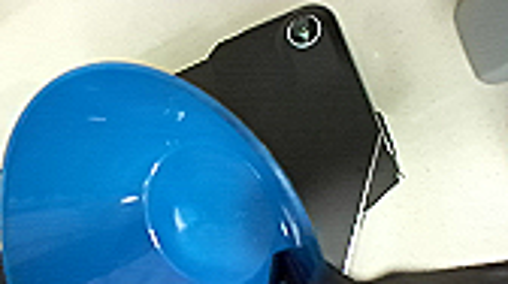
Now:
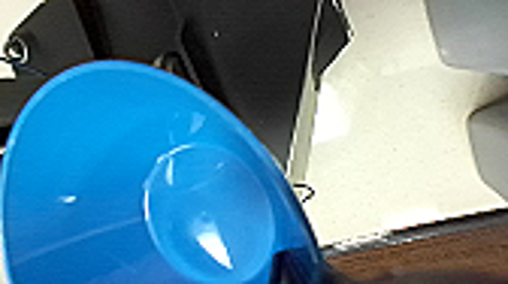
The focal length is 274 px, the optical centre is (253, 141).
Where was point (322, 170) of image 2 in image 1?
out of view
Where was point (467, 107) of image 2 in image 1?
out of view
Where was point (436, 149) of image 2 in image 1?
out of view
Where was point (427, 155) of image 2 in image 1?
out of view
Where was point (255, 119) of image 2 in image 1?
hidden
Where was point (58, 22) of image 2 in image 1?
hidden
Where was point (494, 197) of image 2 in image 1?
out of view
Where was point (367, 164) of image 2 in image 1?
out of view
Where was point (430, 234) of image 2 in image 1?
out of view
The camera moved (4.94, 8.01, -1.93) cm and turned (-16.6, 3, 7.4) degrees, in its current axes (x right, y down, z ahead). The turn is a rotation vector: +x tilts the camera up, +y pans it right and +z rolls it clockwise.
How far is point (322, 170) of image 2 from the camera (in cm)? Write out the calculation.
In image 1: out of view, so can't triangulate
Depth: about 76.8 cm
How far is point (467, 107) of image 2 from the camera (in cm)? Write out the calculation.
In image 1: out of view, so can't triangulate
Depth: about 64.0 cm
